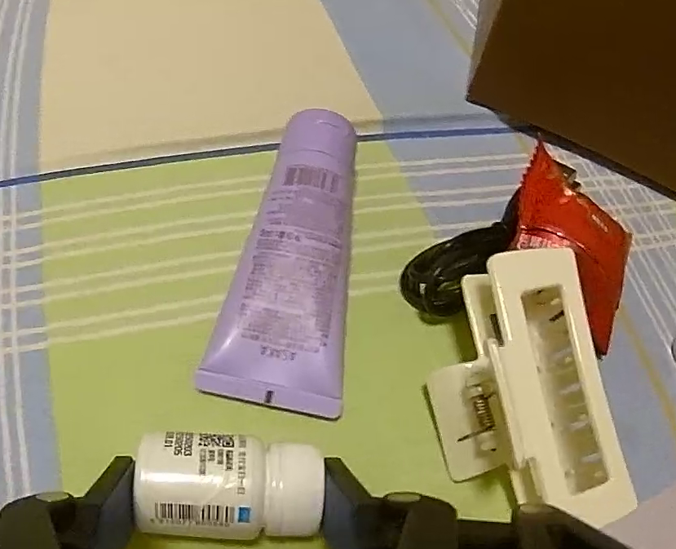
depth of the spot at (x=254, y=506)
138 mm

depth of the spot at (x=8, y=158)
213 mm

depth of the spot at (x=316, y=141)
213 mm

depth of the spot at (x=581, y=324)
171 mm

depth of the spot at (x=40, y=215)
202 mm

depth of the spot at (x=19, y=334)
176 mm

